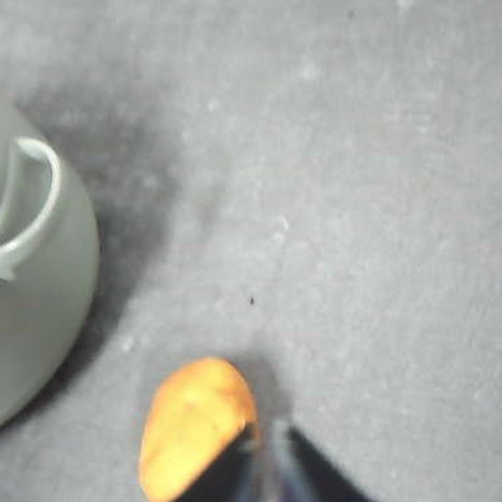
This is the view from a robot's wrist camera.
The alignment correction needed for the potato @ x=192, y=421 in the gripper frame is 3.8 cm left and 8.8 cm down.
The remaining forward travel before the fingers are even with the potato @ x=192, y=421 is 15.5 cm.
